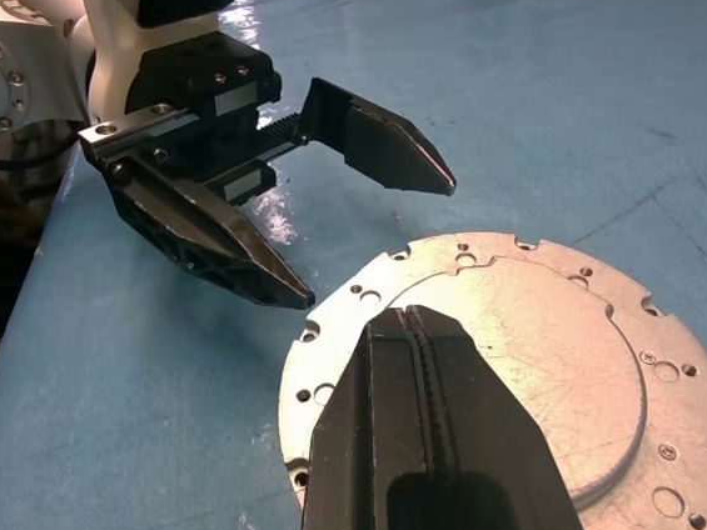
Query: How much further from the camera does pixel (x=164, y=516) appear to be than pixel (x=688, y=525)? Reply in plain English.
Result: How much farther pixel (x=164, y=516) is than pixel (x=688, y=525) from the camera: 4.3cm.
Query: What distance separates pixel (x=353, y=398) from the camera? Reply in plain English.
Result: From the viewpoint of this photo, pixel (x=353, y=398) is 7.1cm away.
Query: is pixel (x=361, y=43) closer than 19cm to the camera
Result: Nope.
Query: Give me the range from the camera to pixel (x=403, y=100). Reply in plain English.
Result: Pixel (x=403, y=100) appears at a camera distance of 29.2cm.
